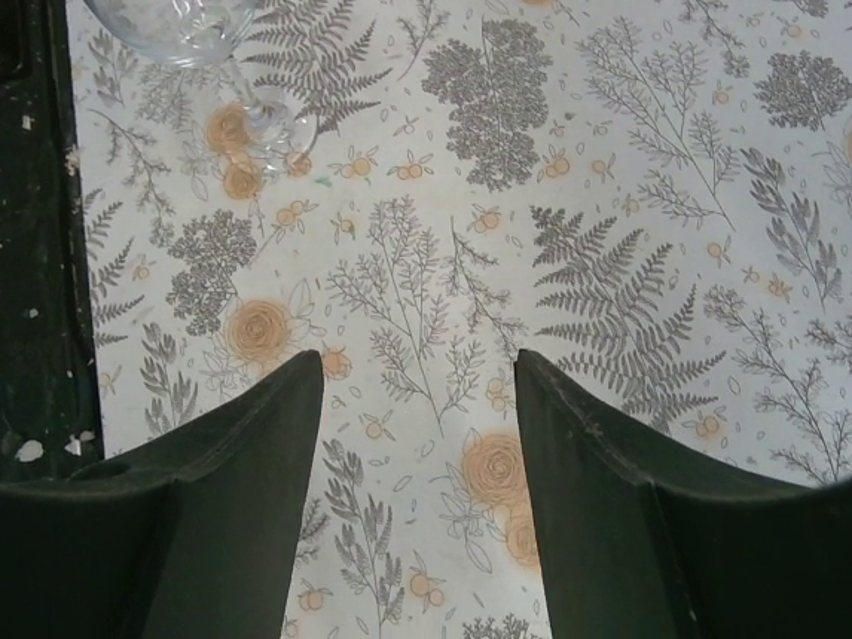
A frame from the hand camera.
What depth would a depth sensor at the camera report for the patterned cloth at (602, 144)?
Answer:
384 millimetres
Can you see if the patterned cloth is left of the fingertips? Reply YES or NO.
Answer:
NO
